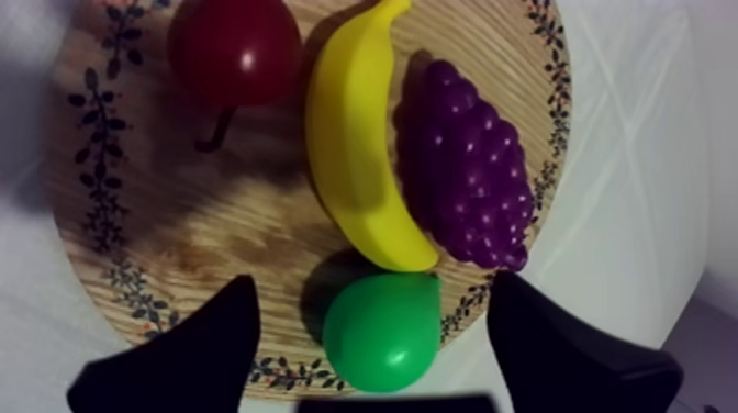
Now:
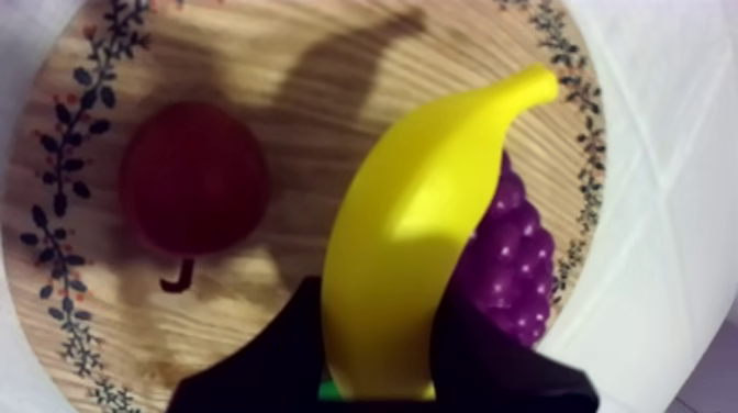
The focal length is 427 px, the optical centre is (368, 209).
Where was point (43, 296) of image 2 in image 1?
[78, 160]
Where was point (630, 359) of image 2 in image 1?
[607, 309]
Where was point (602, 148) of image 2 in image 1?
[567, 80]
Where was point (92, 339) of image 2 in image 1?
[118, 210]
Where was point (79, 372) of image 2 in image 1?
[98, 248]
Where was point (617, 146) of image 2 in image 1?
[583, 84]
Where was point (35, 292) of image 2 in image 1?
[71, 156]
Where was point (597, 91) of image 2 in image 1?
[561, 29]
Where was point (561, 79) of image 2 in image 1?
[529, 14]
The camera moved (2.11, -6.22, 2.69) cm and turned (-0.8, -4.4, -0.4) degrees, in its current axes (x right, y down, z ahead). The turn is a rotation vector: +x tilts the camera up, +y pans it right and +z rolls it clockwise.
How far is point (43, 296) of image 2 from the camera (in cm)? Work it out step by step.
Match in image 1: (78, 160)
Lens distortion: too large to triangulate
Depth ≈ 13.9 cm
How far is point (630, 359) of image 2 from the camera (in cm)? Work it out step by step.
Match in image 1: (607, 309)
Lens distortion: too large to triangulate
Depth ≈ 44.4 cm
